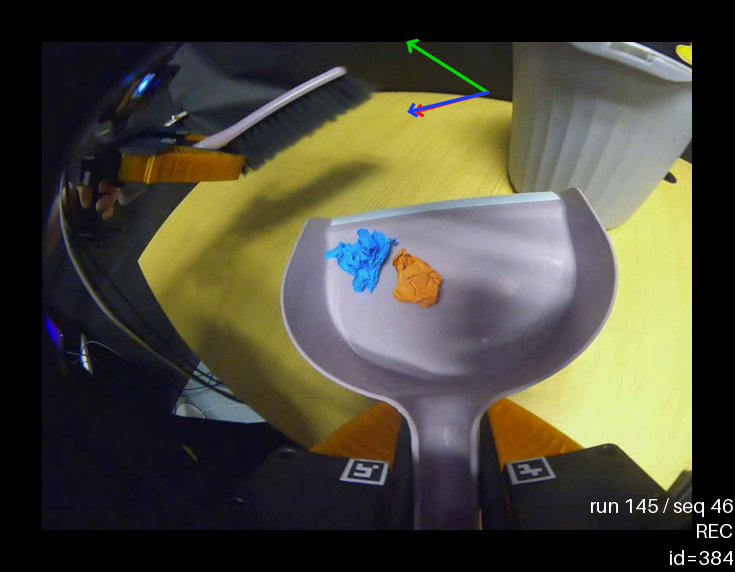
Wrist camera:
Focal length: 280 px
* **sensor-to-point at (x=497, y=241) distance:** 16 cm
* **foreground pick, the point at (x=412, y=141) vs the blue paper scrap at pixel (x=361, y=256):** the blue paper scrap at pixel (x=361, y=256)
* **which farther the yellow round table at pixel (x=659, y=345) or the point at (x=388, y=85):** the point at (x=388, y=85)
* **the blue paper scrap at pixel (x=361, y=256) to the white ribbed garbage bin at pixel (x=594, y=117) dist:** 22 cm
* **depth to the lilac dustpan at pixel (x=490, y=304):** 15 cm
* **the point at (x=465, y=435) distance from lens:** 9 cm
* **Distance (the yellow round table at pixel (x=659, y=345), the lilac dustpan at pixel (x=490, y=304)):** 21 cm
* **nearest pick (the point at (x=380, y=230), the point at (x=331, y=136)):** the point at (x=380, y=230)
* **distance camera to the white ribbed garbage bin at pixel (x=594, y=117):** 11 cm
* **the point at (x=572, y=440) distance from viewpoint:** 7 cm
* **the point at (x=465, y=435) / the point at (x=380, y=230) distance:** 16 cm
